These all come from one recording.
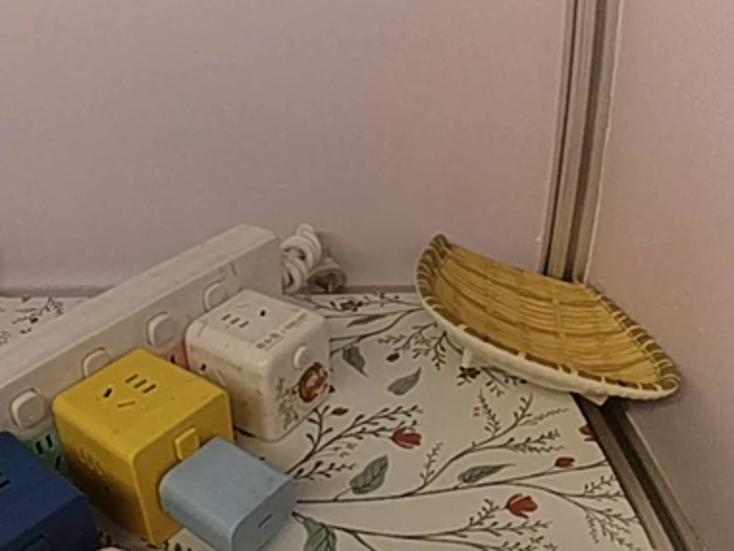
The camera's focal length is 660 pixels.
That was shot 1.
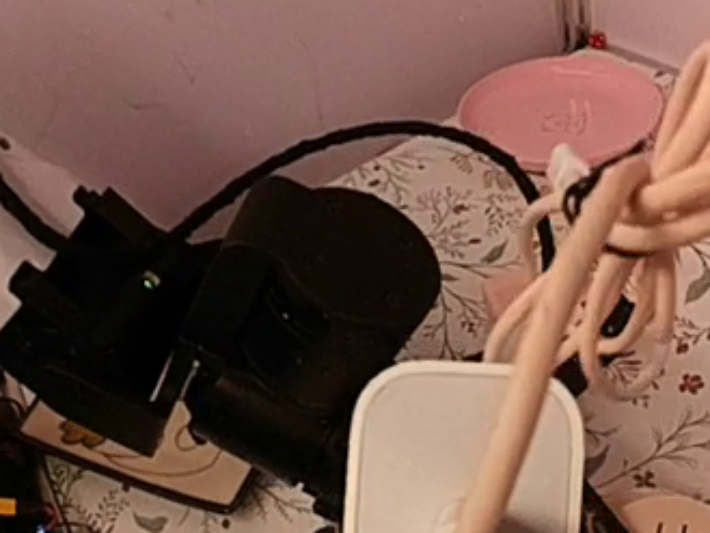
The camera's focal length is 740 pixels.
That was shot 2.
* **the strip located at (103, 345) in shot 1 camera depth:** 28.9 centimetres
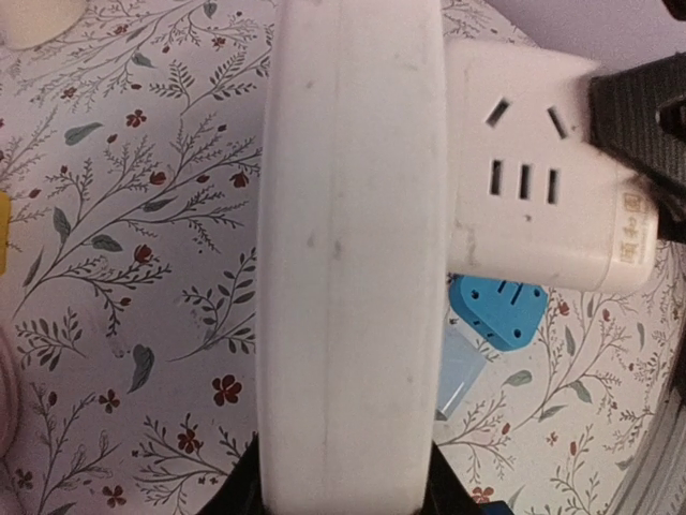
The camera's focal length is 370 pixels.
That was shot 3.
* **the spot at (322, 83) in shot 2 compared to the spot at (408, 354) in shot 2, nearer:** the spot at (408, 354) in shot 2
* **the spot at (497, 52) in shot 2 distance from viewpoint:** 82.5 centimetres
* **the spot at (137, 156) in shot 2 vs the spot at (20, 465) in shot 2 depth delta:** 17.6 centimetres
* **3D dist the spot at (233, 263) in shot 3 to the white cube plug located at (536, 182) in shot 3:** 17.6 centimetres
